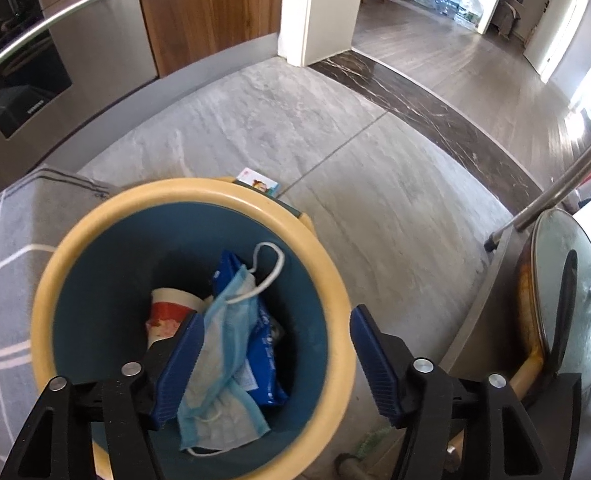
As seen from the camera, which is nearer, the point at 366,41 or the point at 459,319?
the point at 459,319

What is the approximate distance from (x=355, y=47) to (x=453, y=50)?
83.5cm

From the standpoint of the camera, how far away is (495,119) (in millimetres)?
819

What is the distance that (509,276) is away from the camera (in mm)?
377

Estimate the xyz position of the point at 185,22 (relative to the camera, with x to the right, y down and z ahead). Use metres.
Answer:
(-0.255, -0.536, 0.469)

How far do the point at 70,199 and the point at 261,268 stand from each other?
0.954 feet

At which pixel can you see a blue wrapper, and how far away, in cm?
[267, 351], 24.3 cm

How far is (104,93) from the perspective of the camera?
0.453 meters

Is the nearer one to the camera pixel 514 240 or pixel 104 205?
pixel 104 205

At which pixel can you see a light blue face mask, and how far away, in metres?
[225, 333], 0.246 metres

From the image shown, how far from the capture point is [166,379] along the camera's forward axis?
2.63 inches

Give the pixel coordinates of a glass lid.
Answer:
(588, 328)

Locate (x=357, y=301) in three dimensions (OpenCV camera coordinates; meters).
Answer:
(0.108, 0.107, 0.461)

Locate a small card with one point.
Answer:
[258, 182]

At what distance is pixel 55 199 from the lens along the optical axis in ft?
0.849

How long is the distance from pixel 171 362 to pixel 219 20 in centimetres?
79.3

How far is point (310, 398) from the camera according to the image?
17.8 centimetres

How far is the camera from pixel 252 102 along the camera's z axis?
26.28 inches

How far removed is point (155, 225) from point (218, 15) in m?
0.648

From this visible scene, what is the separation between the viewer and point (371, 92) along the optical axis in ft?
2.446

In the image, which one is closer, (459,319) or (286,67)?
(459,319)
